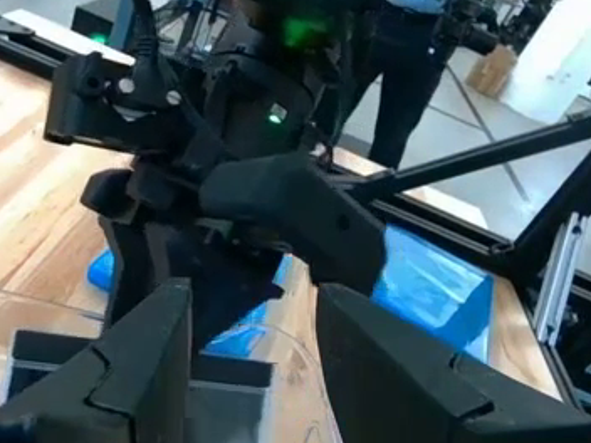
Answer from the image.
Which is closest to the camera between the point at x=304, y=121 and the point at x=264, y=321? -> The point at x=304, y=121
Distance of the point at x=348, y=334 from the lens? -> About 0.091 metres
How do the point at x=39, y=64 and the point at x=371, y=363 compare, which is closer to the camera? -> The point at x=371, y=363
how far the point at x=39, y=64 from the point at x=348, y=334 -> About 0.667 metres
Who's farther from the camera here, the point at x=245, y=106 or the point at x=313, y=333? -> The point at x=313, y=333
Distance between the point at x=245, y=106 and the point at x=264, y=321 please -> About 0.251 metres
